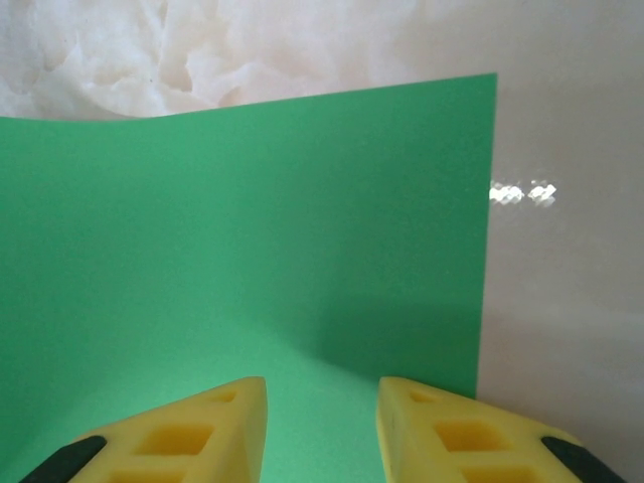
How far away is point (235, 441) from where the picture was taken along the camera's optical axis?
0.215 feet

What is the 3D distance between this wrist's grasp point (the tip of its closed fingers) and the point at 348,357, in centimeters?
1.0

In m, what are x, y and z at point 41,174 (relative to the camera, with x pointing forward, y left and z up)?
(0.143, 0.103, 0.026)

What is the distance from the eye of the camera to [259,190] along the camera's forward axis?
0.100m

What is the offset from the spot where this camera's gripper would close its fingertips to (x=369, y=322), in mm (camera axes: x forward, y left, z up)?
(-2, -10, 18)

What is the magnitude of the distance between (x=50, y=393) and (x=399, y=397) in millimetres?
166

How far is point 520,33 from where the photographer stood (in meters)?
0.065

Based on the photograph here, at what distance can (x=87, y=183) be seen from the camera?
0.133 metres

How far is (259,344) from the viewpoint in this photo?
0.360ft

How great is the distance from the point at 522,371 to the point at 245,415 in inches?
2.10

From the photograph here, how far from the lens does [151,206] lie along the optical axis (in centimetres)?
12.1

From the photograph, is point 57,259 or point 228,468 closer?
point 228,468

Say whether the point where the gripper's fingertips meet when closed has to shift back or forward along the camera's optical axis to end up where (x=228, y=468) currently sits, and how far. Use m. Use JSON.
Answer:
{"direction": "back", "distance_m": 0.033}

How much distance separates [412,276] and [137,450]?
59 mm

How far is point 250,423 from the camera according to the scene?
0.248 feet

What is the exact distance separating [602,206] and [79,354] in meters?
0.175

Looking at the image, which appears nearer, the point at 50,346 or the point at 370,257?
the point at 370,257

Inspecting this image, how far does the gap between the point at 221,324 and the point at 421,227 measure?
0.066m

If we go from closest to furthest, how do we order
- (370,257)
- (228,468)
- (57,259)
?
(228,468) → (370,257) → (57,259)

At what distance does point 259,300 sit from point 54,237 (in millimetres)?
94

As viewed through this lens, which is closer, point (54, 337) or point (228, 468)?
point (228, 468)

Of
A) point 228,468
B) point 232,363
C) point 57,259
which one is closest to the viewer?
point 228,468

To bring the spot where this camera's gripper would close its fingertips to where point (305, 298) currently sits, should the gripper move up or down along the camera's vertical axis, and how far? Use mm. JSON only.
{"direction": "up", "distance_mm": 22}

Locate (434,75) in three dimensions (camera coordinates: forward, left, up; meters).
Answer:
(0.074, -0.021, 0.032)

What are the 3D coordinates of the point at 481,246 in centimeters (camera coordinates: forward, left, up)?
(7.5, -3.0, 0.0)

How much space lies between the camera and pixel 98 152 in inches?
5.07

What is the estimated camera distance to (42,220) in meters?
0.148
